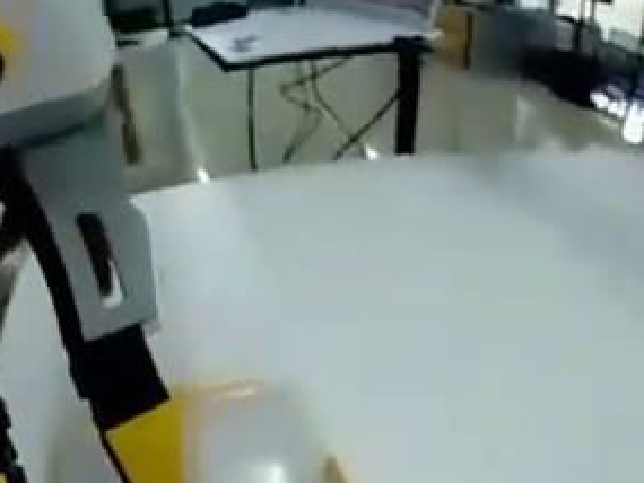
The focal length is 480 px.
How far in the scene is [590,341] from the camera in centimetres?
30.5

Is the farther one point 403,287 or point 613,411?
point 403,287

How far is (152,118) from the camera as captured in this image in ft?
6.574

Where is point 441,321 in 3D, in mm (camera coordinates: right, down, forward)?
(83, 53, 320)

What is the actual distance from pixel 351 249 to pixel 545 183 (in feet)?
0.964

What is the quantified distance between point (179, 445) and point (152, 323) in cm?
3.4

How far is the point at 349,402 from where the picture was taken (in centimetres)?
26.0

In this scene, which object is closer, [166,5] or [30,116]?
[30,116]

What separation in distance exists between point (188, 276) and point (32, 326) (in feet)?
0.431

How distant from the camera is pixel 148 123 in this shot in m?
2.007

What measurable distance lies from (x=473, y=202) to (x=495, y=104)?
3410 mm

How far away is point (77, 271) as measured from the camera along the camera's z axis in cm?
11.3

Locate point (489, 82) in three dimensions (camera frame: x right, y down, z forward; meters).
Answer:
(1.561, -1.559, 4.178)

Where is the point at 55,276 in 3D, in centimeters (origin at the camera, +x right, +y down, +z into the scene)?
(-7.1, 0.7, 11.5)

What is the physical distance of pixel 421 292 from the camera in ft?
1.142

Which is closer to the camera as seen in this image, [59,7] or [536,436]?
[59,7]

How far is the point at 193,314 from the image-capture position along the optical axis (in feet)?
1.064

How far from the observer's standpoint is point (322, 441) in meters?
0.237

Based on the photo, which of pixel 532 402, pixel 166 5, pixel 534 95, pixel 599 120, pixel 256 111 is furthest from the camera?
pixel 166 5

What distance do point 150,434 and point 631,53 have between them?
504.7 centimetres

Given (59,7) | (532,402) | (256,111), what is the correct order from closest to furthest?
(59,7), (532,402), (256,111)

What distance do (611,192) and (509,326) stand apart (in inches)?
13.85

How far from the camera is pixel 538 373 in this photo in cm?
28.0
